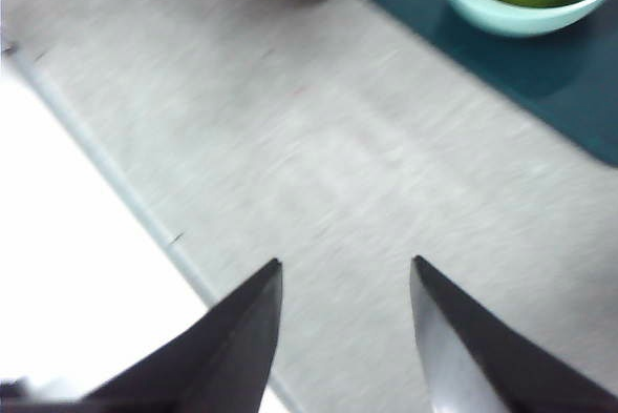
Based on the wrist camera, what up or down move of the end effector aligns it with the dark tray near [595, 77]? 0.009 metres up
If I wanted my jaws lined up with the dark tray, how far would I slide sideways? 0.167 metres to the right
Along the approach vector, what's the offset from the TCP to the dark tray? Approx. 0.210 metres
